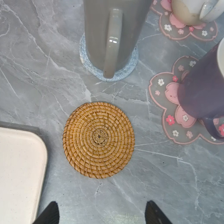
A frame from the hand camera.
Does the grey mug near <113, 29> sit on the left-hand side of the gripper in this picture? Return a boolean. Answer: False
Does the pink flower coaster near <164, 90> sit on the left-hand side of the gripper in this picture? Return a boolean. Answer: False
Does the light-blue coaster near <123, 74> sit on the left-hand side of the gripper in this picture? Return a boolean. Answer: False
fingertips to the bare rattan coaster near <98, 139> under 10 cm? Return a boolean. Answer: False
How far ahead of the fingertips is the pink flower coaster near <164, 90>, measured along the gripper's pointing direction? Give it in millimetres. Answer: 186 mm ahead.
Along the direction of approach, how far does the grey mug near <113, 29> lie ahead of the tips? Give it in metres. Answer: 0.103 m from the fingertips.
